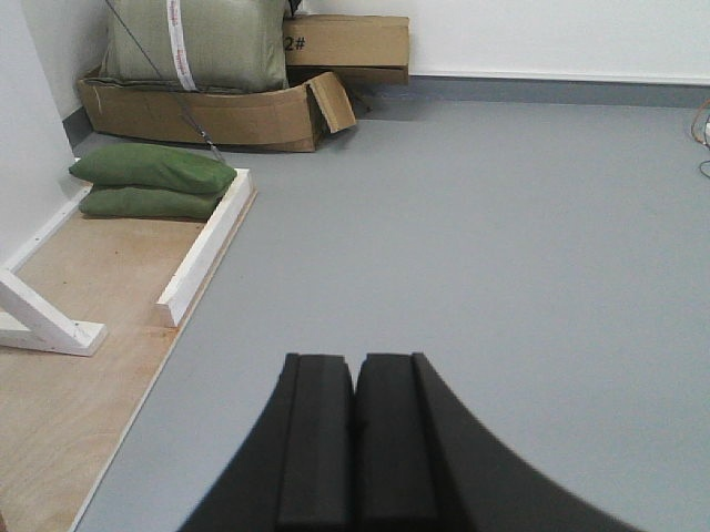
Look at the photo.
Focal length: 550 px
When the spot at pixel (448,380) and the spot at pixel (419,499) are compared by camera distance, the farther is the spot at pixel (448,380).
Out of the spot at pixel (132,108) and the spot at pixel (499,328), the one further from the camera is the spot at pixel (132,108).
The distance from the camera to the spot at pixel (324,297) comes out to 1.462 metres.
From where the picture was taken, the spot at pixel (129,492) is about 1.038 metres away.
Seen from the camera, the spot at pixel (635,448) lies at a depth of 1.095 metres.
